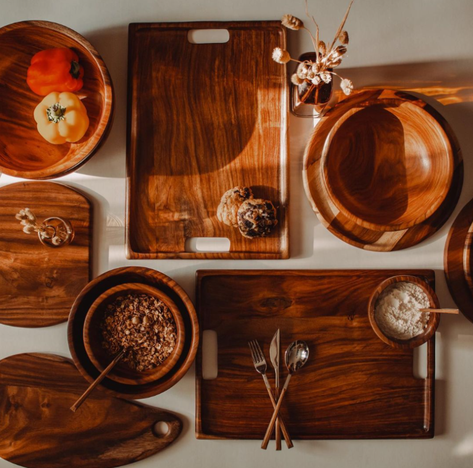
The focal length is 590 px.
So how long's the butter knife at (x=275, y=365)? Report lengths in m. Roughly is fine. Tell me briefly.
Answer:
Around 0.21 m long.
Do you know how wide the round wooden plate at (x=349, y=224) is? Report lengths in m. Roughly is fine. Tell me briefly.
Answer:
Something like 0.29 m.
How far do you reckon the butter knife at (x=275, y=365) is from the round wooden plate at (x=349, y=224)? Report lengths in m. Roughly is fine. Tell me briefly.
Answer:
Approximately 0.28 m.
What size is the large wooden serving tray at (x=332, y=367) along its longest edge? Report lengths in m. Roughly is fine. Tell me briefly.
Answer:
Best guess, 0.44 m.
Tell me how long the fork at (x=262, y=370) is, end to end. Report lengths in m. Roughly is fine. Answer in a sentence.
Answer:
It measures roughly 0.20 m.
